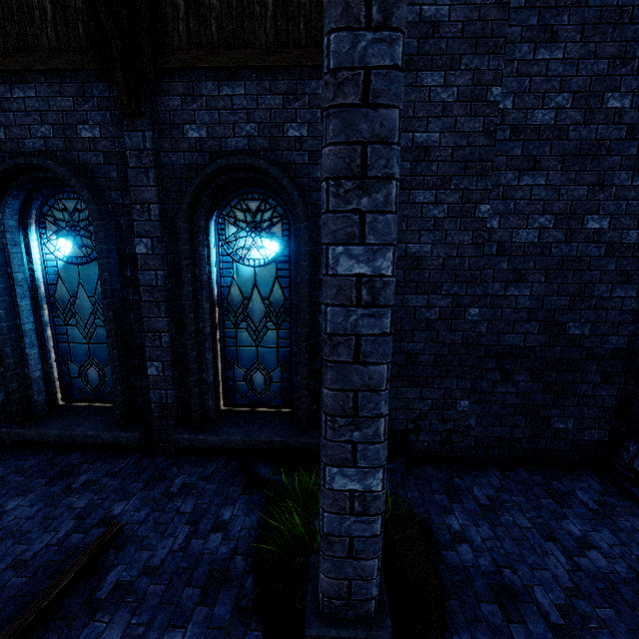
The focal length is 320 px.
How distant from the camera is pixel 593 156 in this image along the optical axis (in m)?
4.38

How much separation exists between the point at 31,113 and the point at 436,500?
8.04 meters

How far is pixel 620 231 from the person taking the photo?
14.9 feet

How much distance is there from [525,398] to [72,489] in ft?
23.1

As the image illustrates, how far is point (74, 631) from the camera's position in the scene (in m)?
2.93

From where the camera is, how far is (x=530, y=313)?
4.82m

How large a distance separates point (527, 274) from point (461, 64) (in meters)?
3.00

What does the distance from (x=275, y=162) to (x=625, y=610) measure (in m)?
6.46

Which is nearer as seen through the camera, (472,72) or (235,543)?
(235,543)

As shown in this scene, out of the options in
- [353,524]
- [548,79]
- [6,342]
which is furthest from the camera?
[6,342]

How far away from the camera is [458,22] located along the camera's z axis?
4.16 m

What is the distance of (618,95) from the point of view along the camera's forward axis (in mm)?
4230

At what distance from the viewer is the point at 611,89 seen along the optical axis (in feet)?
13.9

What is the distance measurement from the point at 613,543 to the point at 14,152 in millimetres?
9641

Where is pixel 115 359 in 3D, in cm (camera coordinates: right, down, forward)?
(-320, 63, 500)

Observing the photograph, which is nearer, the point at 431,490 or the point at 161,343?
the point at 431,490

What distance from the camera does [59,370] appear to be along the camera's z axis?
5.78m

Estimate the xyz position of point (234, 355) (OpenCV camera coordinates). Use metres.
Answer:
(-1.49, 0.64, 5.58)

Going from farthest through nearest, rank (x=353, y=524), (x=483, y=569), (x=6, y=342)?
(x=6, y=342) > (x=483, y=569) > (x=353, y=524)

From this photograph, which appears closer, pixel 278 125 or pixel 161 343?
pixel 278 125

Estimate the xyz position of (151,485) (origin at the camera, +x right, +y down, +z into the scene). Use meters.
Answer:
(-2.53, 2.50, 4.80)

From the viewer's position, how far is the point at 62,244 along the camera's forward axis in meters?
5.34

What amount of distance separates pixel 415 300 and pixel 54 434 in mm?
6140
